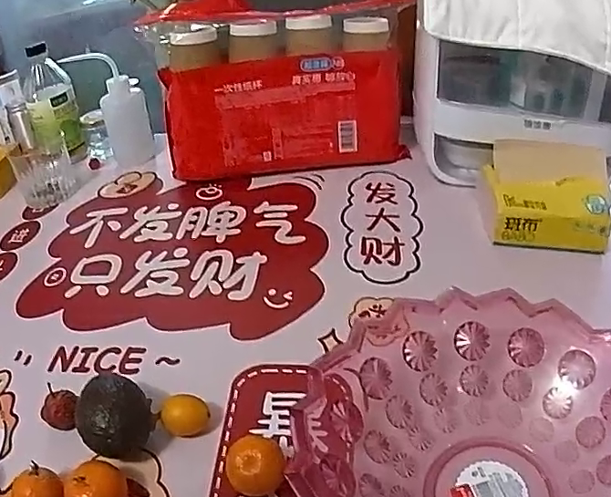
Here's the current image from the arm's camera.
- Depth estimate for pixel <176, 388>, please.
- 43.0 cm.
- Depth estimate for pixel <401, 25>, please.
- 66.9 cm.
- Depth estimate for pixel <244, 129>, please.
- 66.2 cm.
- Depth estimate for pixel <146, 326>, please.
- 49.2 cm.
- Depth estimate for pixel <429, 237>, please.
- 58.5 cm.
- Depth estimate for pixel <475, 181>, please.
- 66.2 cm.
